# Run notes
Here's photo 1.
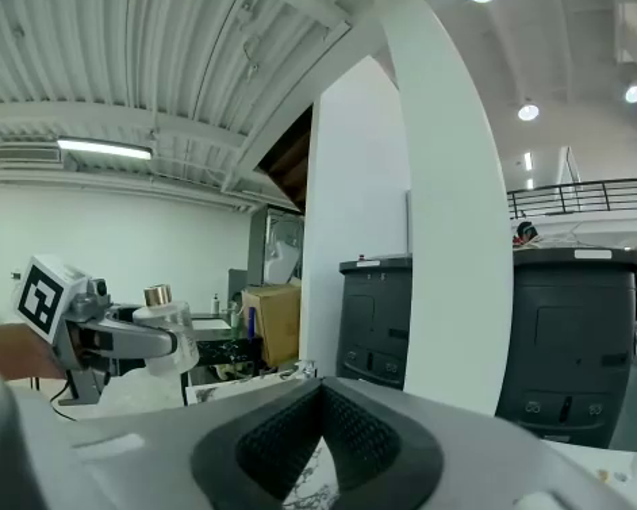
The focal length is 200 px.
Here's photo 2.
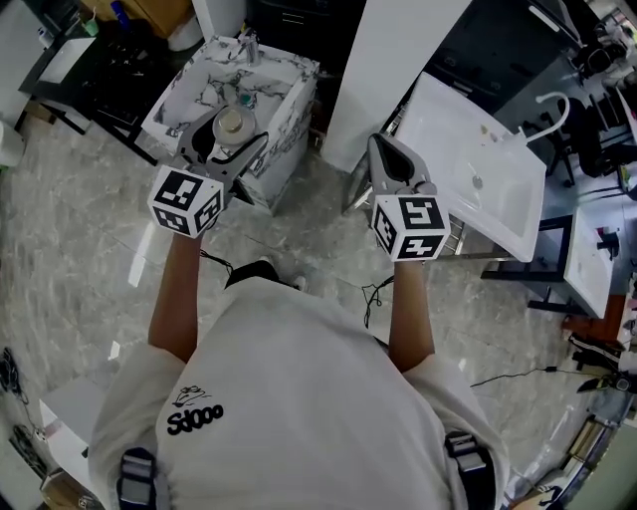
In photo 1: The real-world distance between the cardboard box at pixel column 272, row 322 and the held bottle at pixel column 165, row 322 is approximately 100 centimetres.
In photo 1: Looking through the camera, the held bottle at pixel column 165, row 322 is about 18 centimetres away.
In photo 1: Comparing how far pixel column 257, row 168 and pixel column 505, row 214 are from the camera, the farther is pixel column 257, row 168.
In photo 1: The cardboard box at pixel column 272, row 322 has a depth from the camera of 112 centimetres.
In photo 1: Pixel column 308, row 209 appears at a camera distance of 124 centimetres.
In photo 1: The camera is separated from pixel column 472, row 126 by 33 centimetres.
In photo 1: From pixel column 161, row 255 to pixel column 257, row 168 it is 201 centimetres.
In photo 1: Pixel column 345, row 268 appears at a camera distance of 95 centimetres.
